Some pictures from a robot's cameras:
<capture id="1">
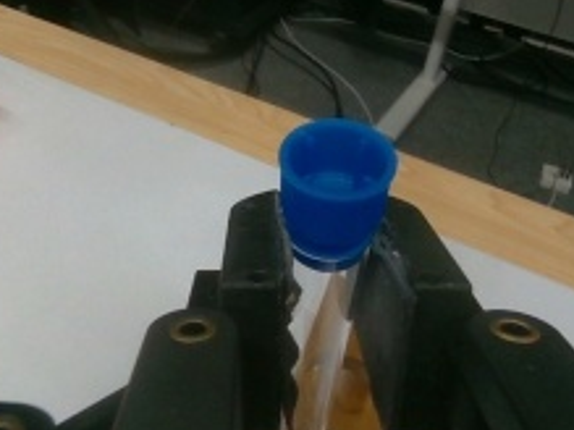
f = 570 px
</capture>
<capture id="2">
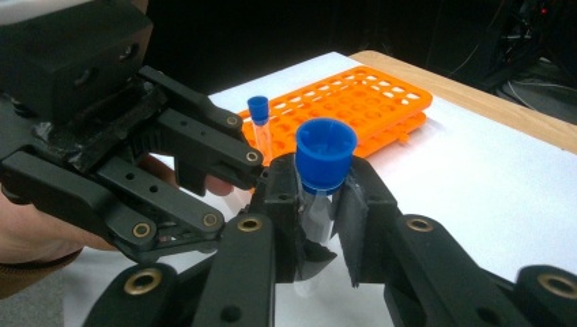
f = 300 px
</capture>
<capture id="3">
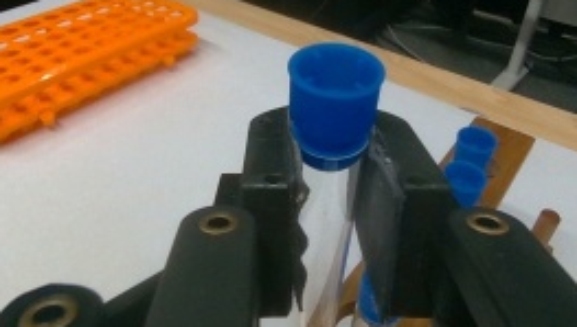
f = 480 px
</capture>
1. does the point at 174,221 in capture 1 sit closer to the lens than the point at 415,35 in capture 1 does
Yes
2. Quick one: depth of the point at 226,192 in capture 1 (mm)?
~383 mm
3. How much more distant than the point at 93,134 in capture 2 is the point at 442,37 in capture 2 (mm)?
~1226 mm
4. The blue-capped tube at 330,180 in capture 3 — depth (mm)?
~85 mm
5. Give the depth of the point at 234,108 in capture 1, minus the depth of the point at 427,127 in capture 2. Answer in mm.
111 mm
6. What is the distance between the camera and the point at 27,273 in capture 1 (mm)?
~316 mm
